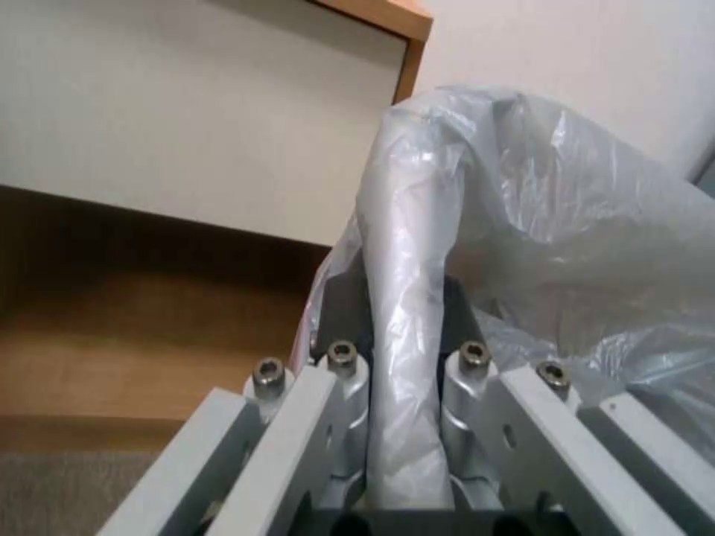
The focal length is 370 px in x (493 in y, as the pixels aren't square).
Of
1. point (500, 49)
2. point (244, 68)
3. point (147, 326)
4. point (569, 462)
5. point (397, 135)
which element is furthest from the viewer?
point (500, 49)

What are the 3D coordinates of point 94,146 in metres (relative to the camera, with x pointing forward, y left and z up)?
(0.250, 0.185, 0.064)

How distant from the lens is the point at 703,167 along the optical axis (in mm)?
772

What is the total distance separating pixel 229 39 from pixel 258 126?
0.05 m

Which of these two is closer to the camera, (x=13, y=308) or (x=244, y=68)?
(x=244, y=68)

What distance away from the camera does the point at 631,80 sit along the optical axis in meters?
0.65

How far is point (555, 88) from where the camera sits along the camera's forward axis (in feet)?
2.09

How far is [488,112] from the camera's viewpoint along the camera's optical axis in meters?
0.12

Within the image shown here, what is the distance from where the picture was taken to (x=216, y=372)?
17.88 inches

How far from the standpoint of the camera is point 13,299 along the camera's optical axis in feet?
1.39

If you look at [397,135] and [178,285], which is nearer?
[397,135]

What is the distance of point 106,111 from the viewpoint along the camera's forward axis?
24.1 cm

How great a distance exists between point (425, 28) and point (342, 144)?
0.09 meters

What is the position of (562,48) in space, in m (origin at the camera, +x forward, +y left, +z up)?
(0.606, -0.349, 0.280)

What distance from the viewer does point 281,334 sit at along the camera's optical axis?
52.6 cm

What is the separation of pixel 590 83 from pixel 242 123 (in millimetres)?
655

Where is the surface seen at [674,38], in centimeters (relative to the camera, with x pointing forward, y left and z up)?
(63.0, -56.2, 30.6)

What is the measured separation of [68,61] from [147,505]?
0.833 ft

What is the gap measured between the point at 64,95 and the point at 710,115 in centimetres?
103.2

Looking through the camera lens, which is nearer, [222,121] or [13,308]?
[222,121]

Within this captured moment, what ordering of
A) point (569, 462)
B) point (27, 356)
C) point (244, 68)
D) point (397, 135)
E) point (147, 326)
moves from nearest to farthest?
point (569, 462), point (397, 135), point (244, 68), point (27, 356), point (147, 326)

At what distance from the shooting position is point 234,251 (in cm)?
60.4

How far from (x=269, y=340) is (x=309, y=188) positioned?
0.865 feet
